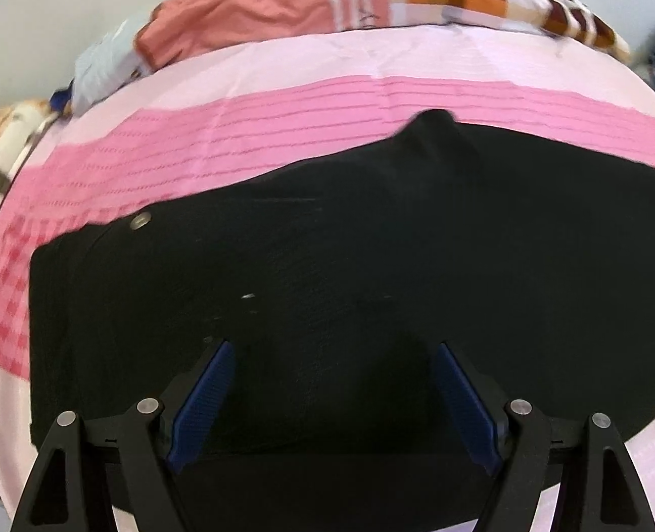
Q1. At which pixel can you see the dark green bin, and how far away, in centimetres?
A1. This image doesn't seem to have a dark green bin in it.

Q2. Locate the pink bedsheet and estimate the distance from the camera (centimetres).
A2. (x=280, y=129), 23.6 cm

